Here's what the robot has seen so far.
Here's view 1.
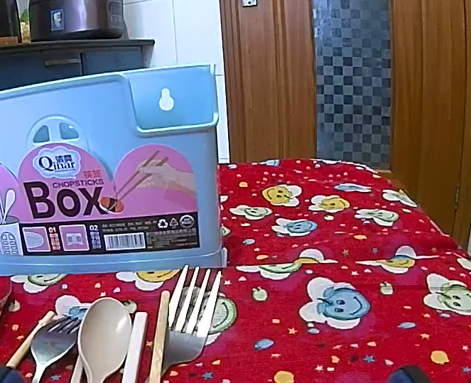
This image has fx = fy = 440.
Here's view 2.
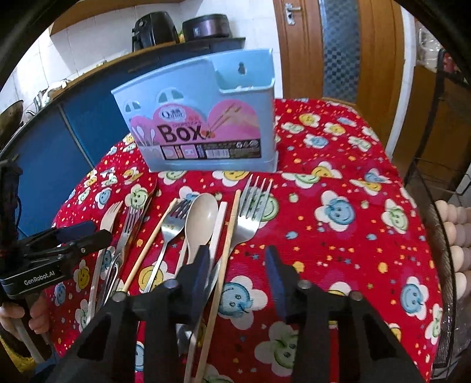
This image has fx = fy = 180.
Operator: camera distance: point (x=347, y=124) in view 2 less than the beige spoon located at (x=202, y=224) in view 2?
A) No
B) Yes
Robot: A) No
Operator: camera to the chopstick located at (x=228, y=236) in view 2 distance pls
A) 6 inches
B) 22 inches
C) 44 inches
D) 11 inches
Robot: A) 6 inches
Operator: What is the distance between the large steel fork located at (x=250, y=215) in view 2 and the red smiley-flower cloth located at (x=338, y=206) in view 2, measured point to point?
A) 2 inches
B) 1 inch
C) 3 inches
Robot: C) 3 inches
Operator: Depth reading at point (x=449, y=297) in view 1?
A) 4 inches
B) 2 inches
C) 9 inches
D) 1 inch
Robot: C) 9 inches
